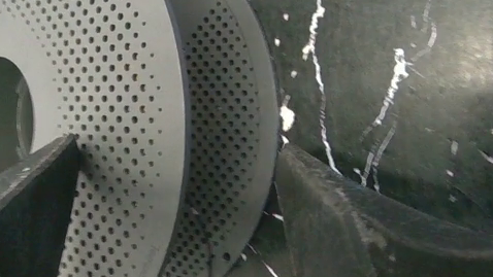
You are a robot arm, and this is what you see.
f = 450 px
> Sideways adjustment for the grey spool at (230, 71)? Tell me briefly.
Estimate: 0.9 in to the right.
> Depth reading at the grey spool at (230, 71)? Tell me briefly.
I'd estimate 7.5 in.
